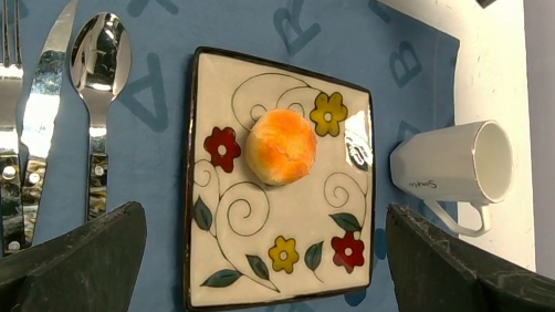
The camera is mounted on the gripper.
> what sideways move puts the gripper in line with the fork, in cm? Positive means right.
-17.5
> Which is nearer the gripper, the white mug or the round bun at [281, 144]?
round bun
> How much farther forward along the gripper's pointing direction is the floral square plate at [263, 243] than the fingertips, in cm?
10.8
